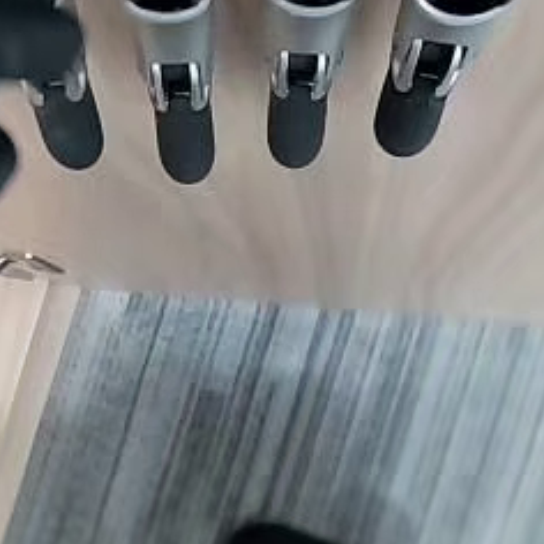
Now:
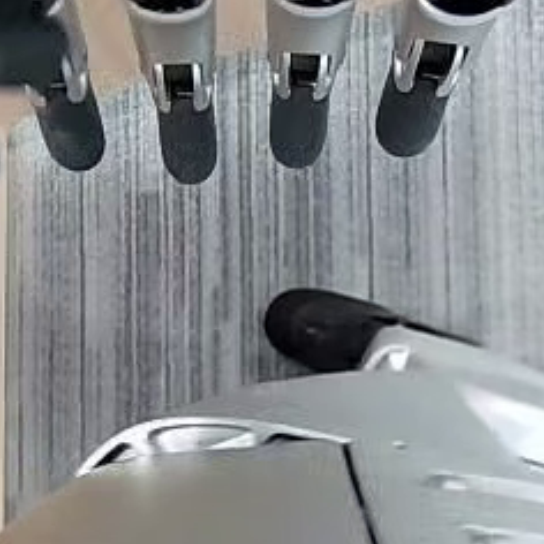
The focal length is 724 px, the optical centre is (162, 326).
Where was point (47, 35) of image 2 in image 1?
on the gripper
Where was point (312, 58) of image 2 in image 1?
on the gripper
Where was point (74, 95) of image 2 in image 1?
on the gripper
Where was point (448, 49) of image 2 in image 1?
on the gripper
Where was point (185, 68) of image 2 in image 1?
on the gripper
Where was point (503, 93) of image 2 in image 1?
out of view
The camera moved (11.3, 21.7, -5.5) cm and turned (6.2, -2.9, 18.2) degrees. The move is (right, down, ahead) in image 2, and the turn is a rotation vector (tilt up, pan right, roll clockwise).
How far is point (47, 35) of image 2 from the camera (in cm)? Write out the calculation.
Match in image 1: it moves with the camera, so can't triangulate
Depth by eye ≈ 6.9 cm
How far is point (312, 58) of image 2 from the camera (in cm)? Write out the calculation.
Match in image 1: it moves with the camera, so can't triangulate
Depth by eye ≈ 15.3 cm
